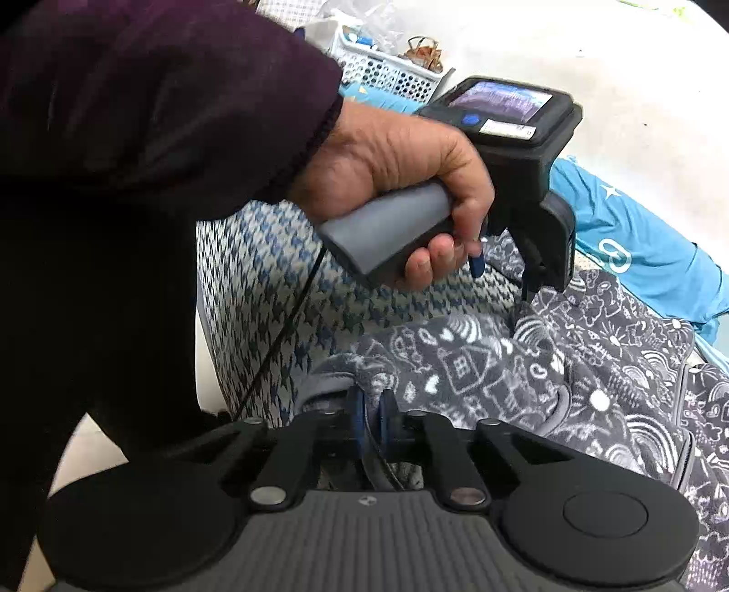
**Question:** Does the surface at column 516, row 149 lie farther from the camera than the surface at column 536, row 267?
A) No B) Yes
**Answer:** A

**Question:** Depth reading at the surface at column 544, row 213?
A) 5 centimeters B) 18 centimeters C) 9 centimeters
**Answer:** B

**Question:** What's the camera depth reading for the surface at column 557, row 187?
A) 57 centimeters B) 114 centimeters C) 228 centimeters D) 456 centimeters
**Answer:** A

